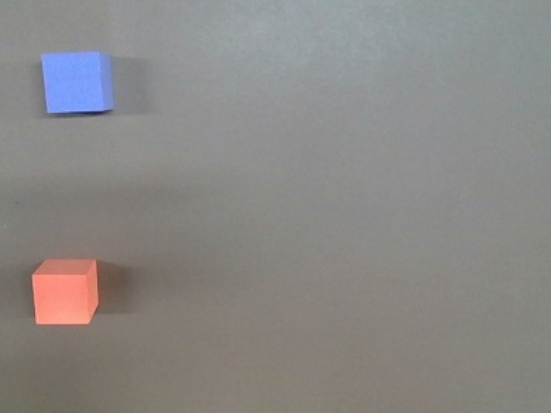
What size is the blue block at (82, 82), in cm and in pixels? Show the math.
Actual span ≈ 7.0 cm
Opposite edges: (44, 84), (112, 81)
Span in the image = √((112 − 44)² + (84 − 81)²) = 68 px
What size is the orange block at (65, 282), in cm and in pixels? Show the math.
Actual span ≈ 7.6 cm
Opposite edges: (65, 260), (65, 323)
Span in the image = 323 − 260 = 63 px
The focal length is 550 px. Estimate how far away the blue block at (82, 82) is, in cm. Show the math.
Depth = focal length × actual span ÷ span in the image = 550 × 7.0 ÷ 68 = 56.6 cm
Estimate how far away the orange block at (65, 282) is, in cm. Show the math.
Depth = focal length × actual span ÷ span in the image = 550 × 7.6 ÷ 63 = 66.3 cm
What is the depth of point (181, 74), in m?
0.619
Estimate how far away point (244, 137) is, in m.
0.639
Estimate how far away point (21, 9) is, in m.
0.599
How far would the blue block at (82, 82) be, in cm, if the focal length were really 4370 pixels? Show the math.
Depth = focal length × actual span ÷ span in the image = 4370 × 7.0 ÷ 68 = 449.9 cm
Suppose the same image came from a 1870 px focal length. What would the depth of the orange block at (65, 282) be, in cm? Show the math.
Depth = focal length × actual span ÷ span in the image = 1870 × 7.6 ÷ 63 = 225.6 cm
